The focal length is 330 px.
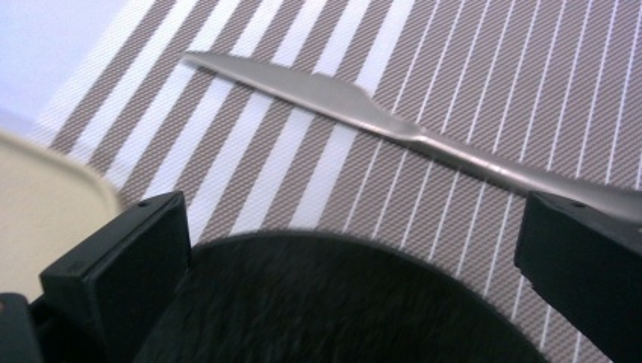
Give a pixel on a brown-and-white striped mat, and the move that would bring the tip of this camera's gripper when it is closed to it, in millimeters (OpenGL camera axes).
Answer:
(485, 83), offset (74, 56, -53)

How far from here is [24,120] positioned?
0.16m

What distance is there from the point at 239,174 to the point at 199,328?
66 millimetres

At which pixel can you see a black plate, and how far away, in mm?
(341, 301), 119 mm

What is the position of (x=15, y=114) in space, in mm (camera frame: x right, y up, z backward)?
(-153, 34, -164)

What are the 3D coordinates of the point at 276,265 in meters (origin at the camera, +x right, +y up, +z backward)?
(-0.016, -0.031, -0.122)

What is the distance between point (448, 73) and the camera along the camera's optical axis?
16.8 cm

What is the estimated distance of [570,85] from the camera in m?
0.17

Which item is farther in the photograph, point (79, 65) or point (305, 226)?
point (79, 65)

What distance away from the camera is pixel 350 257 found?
12.0 centimetres

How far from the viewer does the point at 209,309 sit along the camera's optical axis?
0.12m

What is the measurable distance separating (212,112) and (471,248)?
13.6 cm

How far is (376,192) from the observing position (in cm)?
14.9

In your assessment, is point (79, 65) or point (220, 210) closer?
point (220, 210)

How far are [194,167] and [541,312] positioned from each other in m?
0.16

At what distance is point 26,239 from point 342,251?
0.14 meters

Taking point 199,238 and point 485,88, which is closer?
point 199,238

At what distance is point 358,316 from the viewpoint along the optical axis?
0.12m

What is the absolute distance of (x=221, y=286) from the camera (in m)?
0.12
